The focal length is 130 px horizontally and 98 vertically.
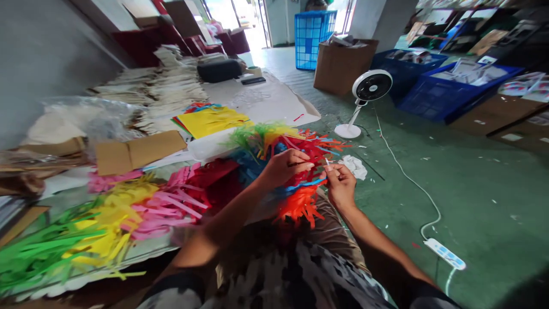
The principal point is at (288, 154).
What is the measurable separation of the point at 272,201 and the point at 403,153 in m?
1.663

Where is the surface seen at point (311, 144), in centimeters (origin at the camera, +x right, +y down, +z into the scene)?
(7.0, -4.2, 41.1)

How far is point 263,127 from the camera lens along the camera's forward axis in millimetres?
419

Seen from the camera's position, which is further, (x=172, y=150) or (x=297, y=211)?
(x=172, y=150)

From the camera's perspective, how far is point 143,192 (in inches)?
14.57

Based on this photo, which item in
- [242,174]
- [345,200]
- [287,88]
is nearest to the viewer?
[345,200]

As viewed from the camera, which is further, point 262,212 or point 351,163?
point 351,163

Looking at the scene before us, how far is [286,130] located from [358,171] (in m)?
0.279

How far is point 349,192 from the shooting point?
308 mm

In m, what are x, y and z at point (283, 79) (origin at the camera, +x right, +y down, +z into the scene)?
(-0.096, -1.887, 2.539)

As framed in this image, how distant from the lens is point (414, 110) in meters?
1.797

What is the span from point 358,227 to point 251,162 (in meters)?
0.342

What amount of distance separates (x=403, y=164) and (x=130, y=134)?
6.432ft

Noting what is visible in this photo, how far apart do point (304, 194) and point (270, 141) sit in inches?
9.07

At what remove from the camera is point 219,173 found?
0.398 metres

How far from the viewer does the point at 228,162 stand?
452 mm

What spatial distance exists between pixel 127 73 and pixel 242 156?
124.2 centimetres

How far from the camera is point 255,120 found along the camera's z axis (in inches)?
23.90

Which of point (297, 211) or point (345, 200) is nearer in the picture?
point (345, 200)

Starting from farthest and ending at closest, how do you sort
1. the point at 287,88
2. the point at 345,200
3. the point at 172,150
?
the point at 287,88, the point at 172,150, the point at 345,200

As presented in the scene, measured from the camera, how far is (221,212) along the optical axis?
251mm

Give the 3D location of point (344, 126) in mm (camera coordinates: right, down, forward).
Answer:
(683, -454, 1633)

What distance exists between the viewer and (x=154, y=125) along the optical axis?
53.4 centimetres
